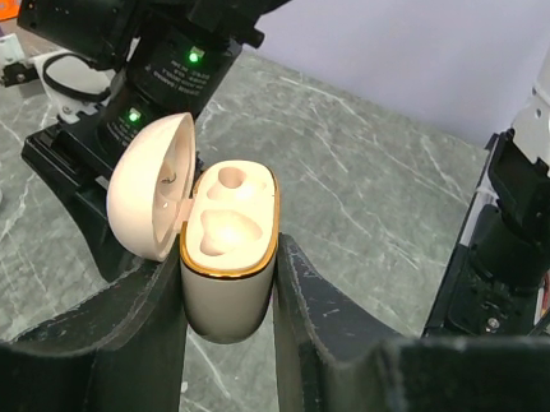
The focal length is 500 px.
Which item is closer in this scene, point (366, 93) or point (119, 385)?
point (119, 385)

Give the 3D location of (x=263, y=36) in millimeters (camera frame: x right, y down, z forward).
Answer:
(-6, -93, 270)

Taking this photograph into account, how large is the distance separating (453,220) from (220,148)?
0.27m

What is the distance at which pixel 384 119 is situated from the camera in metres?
0.70

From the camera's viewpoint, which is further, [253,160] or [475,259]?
[253,160]

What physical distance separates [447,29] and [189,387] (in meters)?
0.57

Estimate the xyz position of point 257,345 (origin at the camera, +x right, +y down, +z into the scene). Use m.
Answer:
(-0.014, 0.107, 0.389)

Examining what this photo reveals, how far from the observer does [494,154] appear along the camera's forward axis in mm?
438

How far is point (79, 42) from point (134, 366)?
23.4 cm

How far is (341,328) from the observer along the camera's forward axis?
8.3 centimetres

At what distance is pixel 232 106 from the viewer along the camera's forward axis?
25.50 inches

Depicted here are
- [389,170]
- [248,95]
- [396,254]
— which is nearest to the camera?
[396,254]

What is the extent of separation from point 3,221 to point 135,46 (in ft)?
0.76

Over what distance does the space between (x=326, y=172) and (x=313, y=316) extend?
49.4 centimetres

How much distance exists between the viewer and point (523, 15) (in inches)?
24.65

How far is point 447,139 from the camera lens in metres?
0.69

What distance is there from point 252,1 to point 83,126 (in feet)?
0.49

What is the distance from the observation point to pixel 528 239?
1.421 feet

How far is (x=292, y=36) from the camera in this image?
2.575 ft

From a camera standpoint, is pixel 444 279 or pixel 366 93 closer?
pixel 444 279

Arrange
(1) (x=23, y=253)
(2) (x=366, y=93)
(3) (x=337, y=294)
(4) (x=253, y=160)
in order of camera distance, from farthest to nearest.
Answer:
(2) (x=366, y=93) > (4) (x=253, y=160) > (1) (x=23, y=253) > (3) (x=337, y=294)

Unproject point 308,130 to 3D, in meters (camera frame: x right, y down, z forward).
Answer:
(0.042, -0.096, 0.639)

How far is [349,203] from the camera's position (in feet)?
1.78
